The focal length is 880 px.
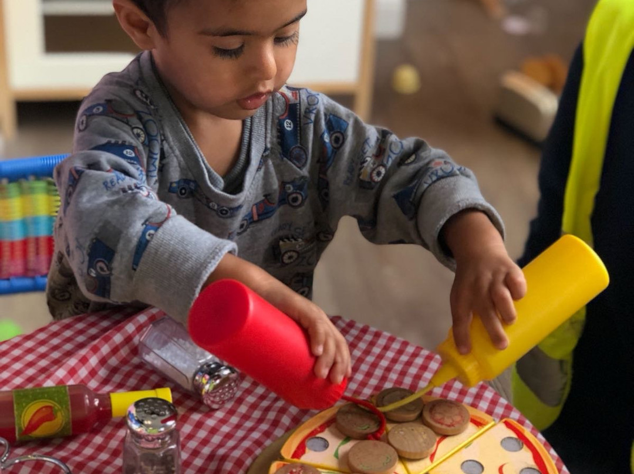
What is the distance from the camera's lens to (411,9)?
11.5 ft

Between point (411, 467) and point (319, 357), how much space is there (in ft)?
0.39

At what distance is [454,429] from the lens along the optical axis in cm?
68

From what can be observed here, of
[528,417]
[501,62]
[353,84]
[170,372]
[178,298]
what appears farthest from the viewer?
[501,62]

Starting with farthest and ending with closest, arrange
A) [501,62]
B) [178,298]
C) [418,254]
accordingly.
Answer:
[501,62] → [418,254] → [178,298]

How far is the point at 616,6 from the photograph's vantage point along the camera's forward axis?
0.91 m

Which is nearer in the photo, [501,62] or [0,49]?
[0,49]

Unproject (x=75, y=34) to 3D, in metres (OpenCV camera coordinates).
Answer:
(-0.68, -0.57, 2.48)

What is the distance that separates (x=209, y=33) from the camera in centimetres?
68

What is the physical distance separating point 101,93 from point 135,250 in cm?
22

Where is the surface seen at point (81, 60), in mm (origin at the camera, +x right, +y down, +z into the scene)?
(-651, -490, 2426)

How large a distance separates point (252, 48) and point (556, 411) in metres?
0.60

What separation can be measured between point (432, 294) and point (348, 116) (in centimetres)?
109

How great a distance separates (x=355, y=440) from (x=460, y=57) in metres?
2.62

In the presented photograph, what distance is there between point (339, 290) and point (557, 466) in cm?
126

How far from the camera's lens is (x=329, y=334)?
0.61 meters

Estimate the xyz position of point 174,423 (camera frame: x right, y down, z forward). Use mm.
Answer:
(-96, 127, 593)

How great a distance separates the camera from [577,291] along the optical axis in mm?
649

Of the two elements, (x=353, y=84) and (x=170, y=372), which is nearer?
(x=170, y=372)

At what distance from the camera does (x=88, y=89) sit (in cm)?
245

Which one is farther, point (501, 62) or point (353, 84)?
point (501, 62)

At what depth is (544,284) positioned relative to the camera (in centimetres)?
66

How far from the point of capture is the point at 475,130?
2631mm
